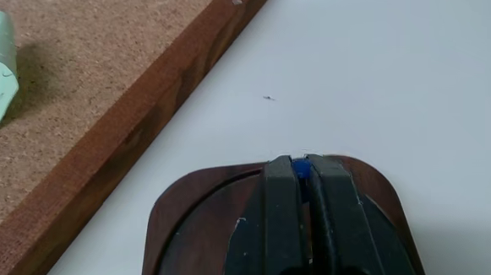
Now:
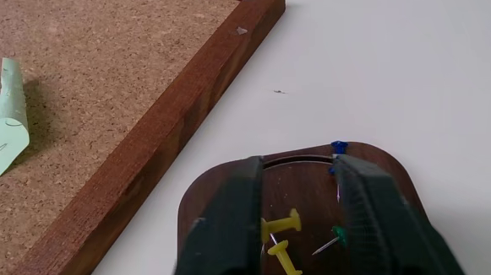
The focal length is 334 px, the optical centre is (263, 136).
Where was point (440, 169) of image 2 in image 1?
[424, 125]
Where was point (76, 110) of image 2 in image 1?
[74, 70]
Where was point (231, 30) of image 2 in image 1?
[226, 1]
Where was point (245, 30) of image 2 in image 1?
[240, 1]
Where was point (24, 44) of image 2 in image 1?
[20, 11]
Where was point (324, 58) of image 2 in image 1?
[315, 30]
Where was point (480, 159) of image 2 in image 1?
[459, 116]
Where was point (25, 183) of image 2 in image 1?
[24, 135]
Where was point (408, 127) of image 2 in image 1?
[394, 89]
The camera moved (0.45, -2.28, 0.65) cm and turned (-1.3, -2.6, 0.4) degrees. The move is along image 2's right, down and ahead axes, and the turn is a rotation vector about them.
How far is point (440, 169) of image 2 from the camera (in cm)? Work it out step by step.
In image 1: (424, 125)
Lens distortion: small
Corrected for the turn = (424, 125) rotated by (1.3, 2.6, -0.4) degrees = (443, 116)
Shift in y = 116 − 169 = -53 px
Pixels from centre = 116 − 136 = -20 px
Depth = (focal length × move down − pixels from centre × move ahead) ÷ shift = (334 × (-2.28) − (-20) × 0.65) ÷ (-53) = (-761.52 − (-13)) ÷ (-53) = -748.52 ÷ (-53) = 14.1 cm
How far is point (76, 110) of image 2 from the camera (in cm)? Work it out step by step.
In image 1: (74, 70)
Lens distortion: small
Corrected for the turn = (74, 70) rotated by (1.3, 2.6, -0.4) degrees = (92, 65)
Shift in y = 65 − 110 = -45 px
Pixels from centre = 65 − 136 = -71 px
Depth = (focal length × move down − pixels from centre × move ahead) ÷ shift = (334 × (-2.28) − (-71) × 0.65) ÷ (-45) = (-761.52 − (-46.15)) ÷ (-45) = -715.37 ÷ (-45) = 15.9 cm
